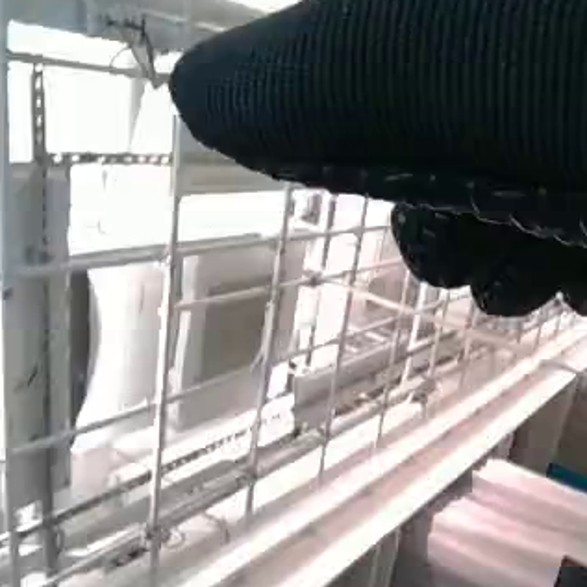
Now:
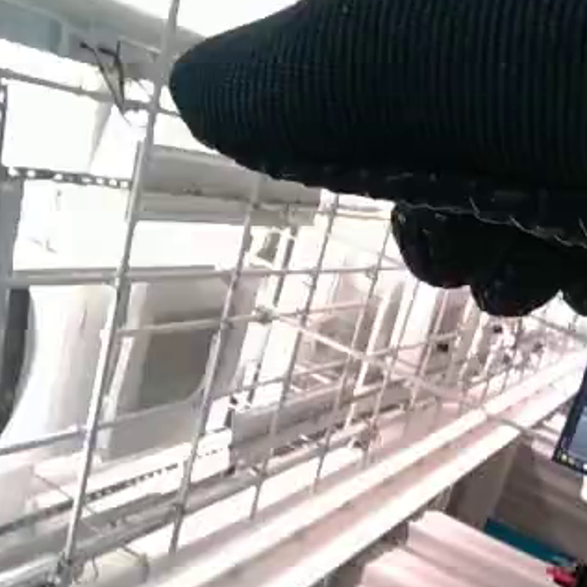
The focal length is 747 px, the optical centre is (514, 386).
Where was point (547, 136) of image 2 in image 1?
on the gripper
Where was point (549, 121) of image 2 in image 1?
on the gripper
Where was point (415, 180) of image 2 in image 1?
on the gripper
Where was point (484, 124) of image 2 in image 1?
on the gripper
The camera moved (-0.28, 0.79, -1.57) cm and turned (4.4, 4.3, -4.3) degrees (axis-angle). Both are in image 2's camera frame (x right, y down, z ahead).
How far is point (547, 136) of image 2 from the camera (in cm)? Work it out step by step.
In image 1: it moves with the camera, so can't triangulate
Depth by eye: about 6.3 cm
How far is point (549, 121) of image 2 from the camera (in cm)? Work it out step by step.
In image 1: it moves with the camera, so can't triangulate
Depth by eye: about 6.2 cm
